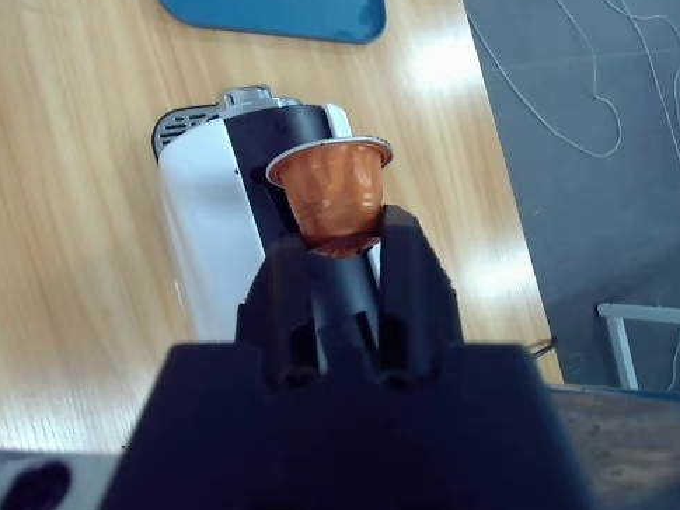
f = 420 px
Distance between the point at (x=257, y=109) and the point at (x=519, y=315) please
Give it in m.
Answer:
roughly 0.454 m
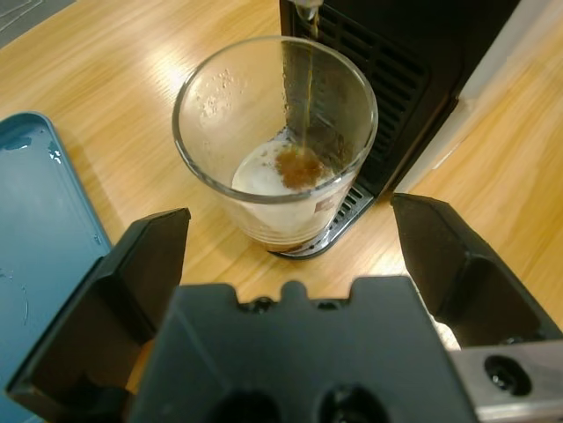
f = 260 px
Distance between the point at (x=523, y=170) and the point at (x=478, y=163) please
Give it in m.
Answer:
roughly 0.036 m
